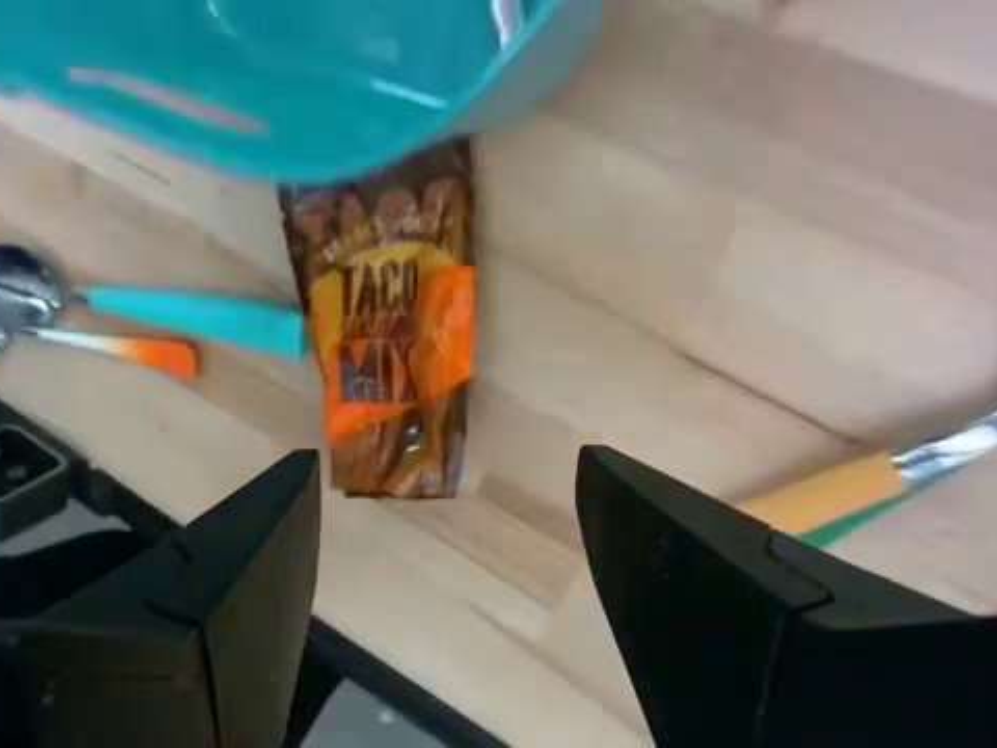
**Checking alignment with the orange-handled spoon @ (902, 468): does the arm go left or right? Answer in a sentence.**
Aligning the TCP with the orange-handled spoon @ (902, 468) requires a shift to the right.

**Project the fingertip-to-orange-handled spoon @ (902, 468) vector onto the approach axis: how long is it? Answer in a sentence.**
Ignoring sideways offset, the orange-handled spoon @ (902, 468) is ahead of the fingertips along the approach axis by 78 mm.

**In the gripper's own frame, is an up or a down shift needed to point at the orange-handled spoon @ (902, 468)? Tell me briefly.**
The gripper should go down.

